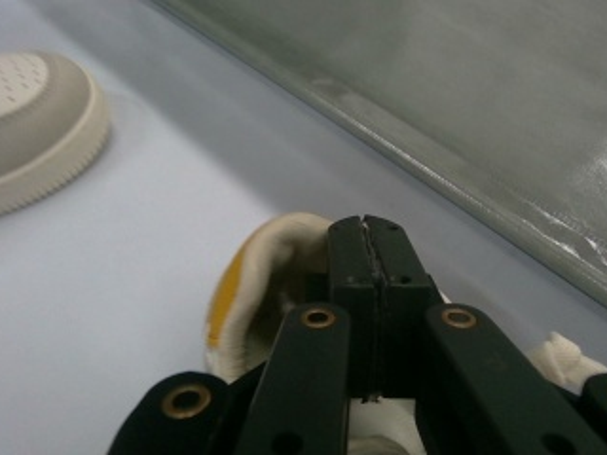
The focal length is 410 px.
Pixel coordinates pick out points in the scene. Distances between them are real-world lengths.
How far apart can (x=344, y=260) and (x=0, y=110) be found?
0.158m

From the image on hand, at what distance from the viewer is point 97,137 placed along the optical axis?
194 millimetres

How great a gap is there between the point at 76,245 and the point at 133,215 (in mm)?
25

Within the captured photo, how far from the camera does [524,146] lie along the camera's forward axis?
197mm

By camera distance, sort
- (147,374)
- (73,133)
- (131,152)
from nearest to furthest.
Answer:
1. (147,374)
2. (73,133)
3. (131,152)

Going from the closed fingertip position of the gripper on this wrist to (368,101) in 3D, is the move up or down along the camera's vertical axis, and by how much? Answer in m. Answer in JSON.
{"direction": "up", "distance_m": 0.073}

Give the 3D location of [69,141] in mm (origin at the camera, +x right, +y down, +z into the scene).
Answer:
(-100, -37, 182)

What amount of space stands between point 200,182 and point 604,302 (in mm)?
177

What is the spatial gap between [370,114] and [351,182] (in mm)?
44

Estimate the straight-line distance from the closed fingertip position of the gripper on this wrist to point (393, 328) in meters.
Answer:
0.038

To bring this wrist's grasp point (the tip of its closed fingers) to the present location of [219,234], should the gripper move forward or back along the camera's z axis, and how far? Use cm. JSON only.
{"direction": "forward", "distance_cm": 6.7}

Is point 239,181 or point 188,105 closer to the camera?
point 239,181

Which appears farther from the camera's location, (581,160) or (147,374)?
(581,160)

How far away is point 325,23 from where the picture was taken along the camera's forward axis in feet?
0.837

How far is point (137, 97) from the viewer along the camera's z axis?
22.7 centimetres

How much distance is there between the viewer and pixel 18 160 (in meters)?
0.172

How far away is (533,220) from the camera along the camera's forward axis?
172 millimetres

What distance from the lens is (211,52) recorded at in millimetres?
246

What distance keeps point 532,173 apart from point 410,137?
0.060 m

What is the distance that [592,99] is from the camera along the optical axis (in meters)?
0.213

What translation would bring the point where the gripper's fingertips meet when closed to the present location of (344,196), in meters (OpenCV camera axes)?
(0.003, -0.021, 0.076)

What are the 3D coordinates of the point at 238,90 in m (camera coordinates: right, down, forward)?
(-0.035, -0.075, 0.228)

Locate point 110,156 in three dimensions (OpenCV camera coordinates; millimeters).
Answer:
(-93, -34, 204)

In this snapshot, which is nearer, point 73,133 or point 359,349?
point 359,349

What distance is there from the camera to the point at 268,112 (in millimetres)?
218

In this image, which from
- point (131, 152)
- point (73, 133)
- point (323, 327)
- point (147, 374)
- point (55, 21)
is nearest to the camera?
point (323, 327)

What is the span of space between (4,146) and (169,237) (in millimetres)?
71
